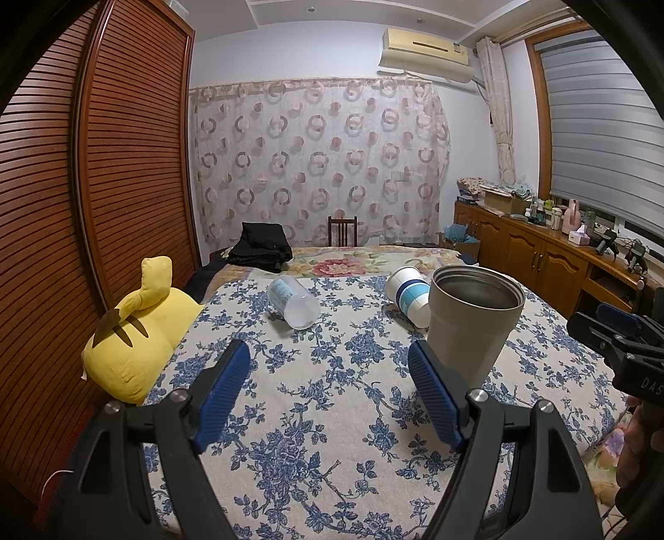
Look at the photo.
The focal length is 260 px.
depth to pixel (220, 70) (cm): 154.7
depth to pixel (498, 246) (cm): 157.2
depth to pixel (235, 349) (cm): 9.9
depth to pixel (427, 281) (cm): 38.3
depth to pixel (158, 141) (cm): 79.1
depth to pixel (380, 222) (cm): 217.6
